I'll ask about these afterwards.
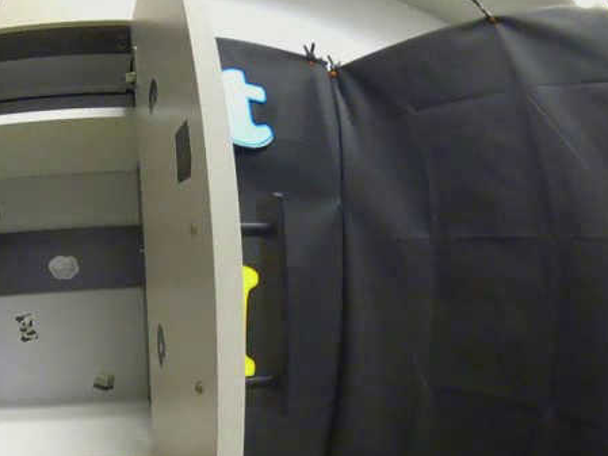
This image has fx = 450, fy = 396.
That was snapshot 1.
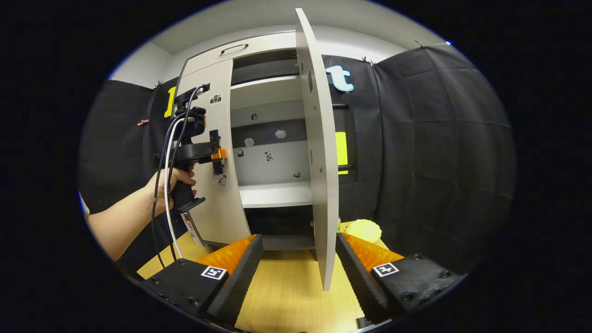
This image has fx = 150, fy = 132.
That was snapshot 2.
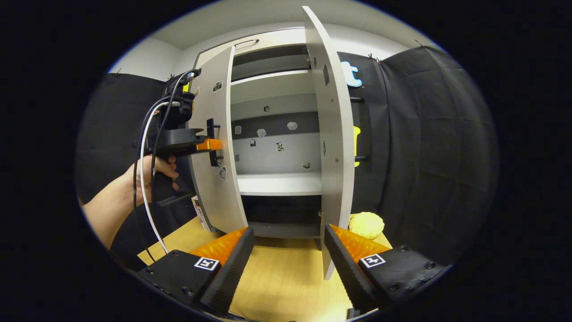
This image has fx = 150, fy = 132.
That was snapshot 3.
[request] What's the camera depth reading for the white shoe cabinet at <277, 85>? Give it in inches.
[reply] 18.6
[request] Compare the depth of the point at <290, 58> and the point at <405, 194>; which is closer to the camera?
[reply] point at <290, 58>
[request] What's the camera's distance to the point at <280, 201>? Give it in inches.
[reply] 29.9
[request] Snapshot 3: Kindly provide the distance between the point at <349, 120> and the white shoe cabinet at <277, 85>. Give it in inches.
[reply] 17.5
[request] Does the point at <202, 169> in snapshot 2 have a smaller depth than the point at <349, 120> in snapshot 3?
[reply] no
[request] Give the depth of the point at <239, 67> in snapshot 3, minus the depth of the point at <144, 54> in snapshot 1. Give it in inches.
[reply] 4.0
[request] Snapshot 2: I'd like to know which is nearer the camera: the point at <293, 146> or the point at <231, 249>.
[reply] point at <231, 249>
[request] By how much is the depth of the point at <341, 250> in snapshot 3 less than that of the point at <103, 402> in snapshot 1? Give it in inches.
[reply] 19.1
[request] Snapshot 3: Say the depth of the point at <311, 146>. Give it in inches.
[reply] 27.0
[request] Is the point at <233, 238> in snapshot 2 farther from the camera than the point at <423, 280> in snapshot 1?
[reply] no
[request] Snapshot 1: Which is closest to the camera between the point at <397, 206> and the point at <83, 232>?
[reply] point at <83, 232>
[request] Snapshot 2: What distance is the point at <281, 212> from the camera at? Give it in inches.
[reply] 29.1
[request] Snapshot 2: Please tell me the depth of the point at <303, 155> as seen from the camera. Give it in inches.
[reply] 27.4
